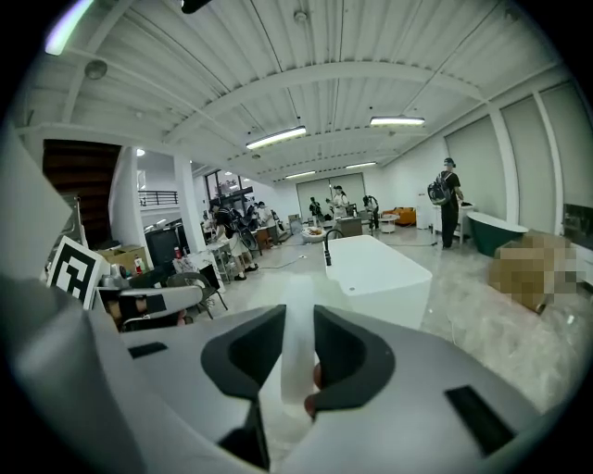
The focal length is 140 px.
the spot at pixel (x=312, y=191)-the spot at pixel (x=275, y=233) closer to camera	The spot at pixel (x=275, y=233).
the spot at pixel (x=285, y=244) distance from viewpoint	4.85 metres.
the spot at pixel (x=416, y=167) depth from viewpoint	3.38 metres.
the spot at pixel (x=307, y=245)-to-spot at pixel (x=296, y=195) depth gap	1.63 metres.
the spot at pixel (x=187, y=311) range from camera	1.64 metres.
